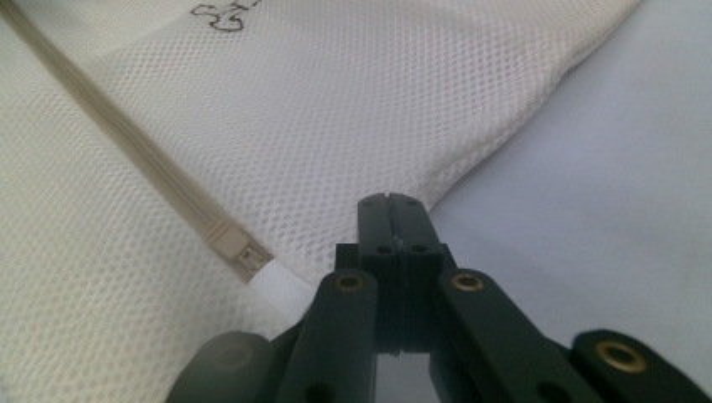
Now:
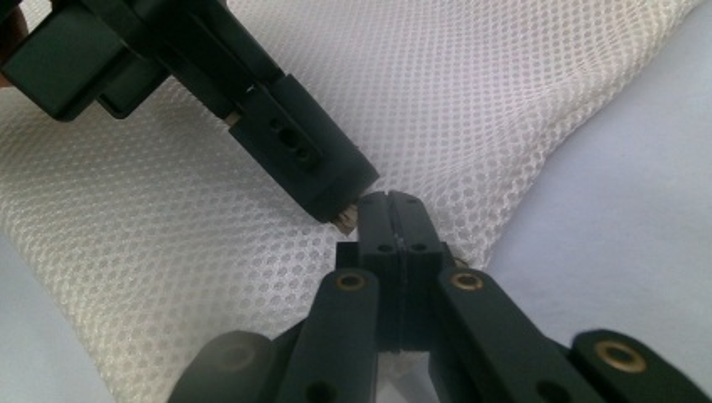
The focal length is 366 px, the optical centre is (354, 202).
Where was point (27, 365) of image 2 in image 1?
out of view
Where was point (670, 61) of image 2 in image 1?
[570, 96]
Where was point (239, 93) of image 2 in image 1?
moved
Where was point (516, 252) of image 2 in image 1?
hidden
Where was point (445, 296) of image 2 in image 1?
on the gripper
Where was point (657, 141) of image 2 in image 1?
[556, 171]
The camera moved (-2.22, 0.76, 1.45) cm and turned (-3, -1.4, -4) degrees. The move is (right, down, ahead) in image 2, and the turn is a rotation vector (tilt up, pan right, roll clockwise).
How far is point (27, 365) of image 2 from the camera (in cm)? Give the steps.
Same point in image 1: out of view, so can't triangulate
Depth ≈ 10.6 cm
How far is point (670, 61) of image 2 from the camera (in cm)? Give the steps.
Same point in image 1: (570, 96)
Lens distortion: small
Corrected for the turn = (570, 96) rotated by (3, 1.4, 4) degrees = (594, 89)
Parallax in x = 594 - 670 = -76 px
Pixels from centre = 594 - 354 = 240 px
Depth = (focal length × move right - pixels from centre × move ahead) / parallax = (366 × (-2.22) - 240 × 1.45) / (-76) = (-812.52 - 348) / (-76) = -1160.52 / (-76) = 15.3 cm
